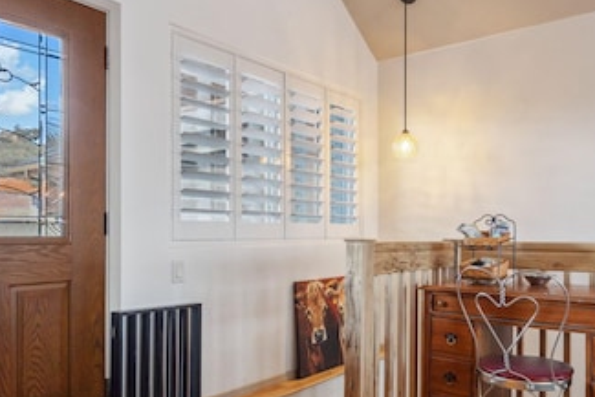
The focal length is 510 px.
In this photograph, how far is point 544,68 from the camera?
11.8 feet

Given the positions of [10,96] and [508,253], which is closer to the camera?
[10,96]

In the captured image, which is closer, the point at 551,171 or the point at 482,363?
the point at 482,363

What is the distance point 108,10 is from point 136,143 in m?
0.71

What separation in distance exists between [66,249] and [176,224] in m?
0.61

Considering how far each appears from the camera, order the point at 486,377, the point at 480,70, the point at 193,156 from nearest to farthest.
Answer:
the point at 486,377 < the point at 193,156 < the point at 480,70

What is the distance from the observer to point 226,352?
3.31 m

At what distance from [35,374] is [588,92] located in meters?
3.69

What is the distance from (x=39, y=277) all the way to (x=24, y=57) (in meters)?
1.04

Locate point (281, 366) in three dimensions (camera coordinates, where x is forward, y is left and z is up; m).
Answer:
(3.63, 0.10, -1.21)

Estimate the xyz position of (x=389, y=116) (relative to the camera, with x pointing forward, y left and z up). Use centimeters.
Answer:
(461, -85, 74)

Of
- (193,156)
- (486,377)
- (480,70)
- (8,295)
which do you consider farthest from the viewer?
(480,70)

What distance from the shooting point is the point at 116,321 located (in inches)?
110

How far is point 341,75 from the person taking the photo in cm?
431

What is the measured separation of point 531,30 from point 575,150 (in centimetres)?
97

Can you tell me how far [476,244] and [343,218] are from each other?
169 centimetres

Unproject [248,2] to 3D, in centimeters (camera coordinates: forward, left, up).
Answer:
(360, 31, 131)

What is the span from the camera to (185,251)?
3146mm

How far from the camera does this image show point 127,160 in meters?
2.93

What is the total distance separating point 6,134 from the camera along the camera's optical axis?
8.41 feet

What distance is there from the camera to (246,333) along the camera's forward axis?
343cm

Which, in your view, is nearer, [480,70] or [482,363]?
[482,363]

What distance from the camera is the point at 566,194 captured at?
3410 millimetres
